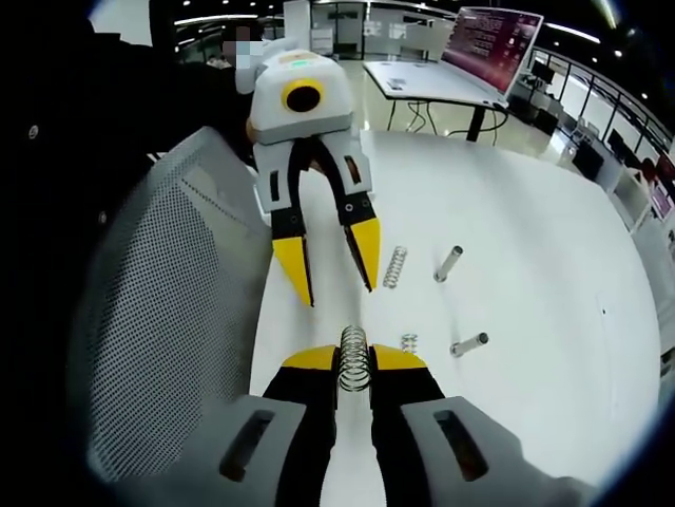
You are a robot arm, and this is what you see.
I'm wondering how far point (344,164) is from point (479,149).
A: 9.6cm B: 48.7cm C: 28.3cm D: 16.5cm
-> B
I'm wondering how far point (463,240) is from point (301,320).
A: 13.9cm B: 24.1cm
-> B
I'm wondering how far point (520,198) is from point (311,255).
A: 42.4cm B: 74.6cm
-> A
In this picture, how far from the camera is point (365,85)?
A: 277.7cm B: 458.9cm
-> A
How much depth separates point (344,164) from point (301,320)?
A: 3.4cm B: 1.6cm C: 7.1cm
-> C
